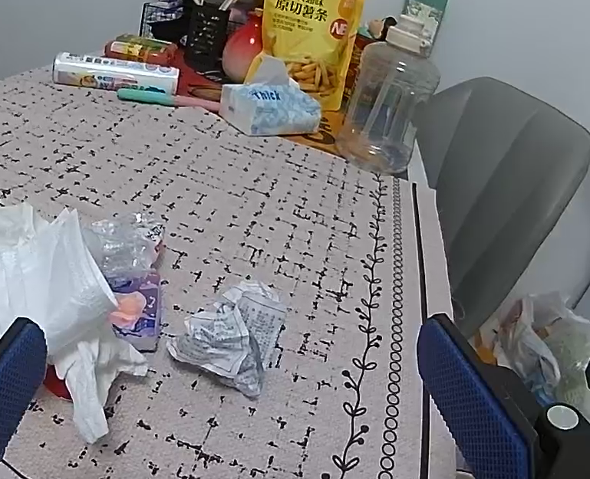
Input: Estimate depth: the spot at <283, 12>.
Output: It's about 77.2 centimeters away.
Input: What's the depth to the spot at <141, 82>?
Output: The camera is 67.0 centimeters from the spot at <141, 82>.
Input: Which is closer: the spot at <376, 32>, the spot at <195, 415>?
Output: The spot at <195, 415> is nearer the lens.
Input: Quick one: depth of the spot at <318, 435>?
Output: 29.7 centimeters, roughly.
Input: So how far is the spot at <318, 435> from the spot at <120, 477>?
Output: Straight line: 13.0 centimeters.
